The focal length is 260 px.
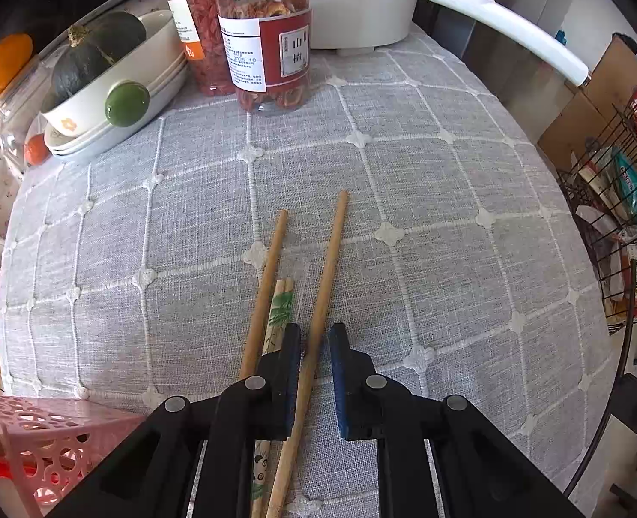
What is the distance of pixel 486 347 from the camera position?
0.12m

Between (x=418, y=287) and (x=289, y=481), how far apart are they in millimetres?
125

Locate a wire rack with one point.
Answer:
(615, 215)

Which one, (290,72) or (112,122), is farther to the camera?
(290,72)

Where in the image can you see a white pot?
(359,13)

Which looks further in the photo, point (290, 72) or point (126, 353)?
point (290, 72)

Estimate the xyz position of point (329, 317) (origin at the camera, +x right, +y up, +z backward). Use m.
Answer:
(0.006, -0.029, -0.130)

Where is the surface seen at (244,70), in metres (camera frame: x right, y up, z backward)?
(-0.048, 0.125, -0.136)

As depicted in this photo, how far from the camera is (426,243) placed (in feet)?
0.47

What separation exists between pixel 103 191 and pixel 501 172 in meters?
0.32

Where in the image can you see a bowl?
[88,103]

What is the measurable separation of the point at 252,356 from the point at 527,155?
0.27m

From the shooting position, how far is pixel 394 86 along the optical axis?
7.50 inches

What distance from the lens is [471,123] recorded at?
18.0cm

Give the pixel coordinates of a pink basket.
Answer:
[46, 429]

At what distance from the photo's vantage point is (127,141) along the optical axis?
16.5cm

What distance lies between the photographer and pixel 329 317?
130 millimetres

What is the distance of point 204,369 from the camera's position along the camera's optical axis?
0.389ft

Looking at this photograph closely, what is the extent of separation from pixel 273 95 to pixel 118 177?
0.443 ft

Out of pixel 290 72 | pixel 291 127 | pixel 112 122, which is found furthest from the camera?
pixel 291 127

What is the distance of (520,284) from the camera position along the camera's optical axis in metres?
0.14
